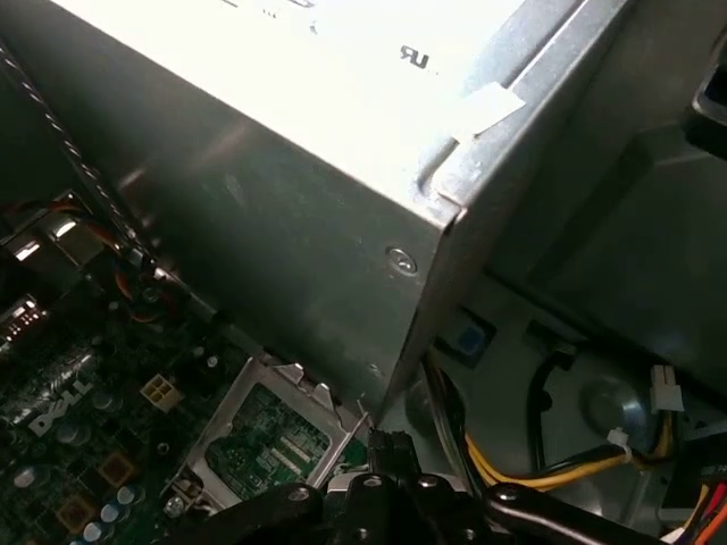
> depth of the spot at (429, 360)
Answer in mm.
185 mm.
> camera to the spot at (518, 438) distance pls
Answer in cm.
That's 19.6 cm.
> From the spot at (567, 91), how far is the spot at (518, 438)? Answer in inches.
Straight line: 6.1 in.
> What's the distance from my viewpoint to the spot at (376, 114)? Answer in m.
Estimated at 0.072 m.
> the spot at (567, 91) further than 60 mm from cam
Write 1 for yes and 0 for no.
1
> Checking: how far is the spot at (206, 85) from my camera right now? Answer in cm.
It's 7.4 cm away.
